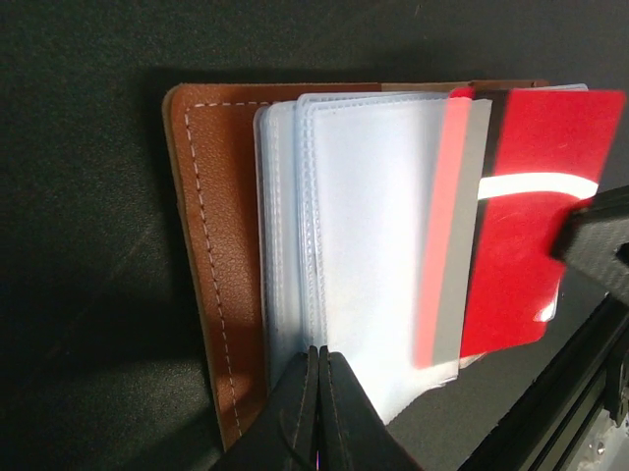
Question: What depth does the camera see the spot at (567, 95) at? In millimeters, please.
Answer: 99 millimetres.

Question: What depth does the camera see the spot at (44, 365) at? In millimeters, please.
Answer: 67 millimetres.

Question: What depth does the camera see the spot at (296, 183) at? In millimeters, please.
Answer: 80 millimetres.

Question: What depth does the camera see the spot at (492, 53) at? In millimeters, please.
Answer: 146 millimetres.

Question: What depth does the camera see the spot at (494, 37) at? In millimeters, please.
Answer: 146 millimetres.

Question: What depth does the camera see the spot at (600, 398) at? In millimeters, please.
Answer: 302 millimetres.

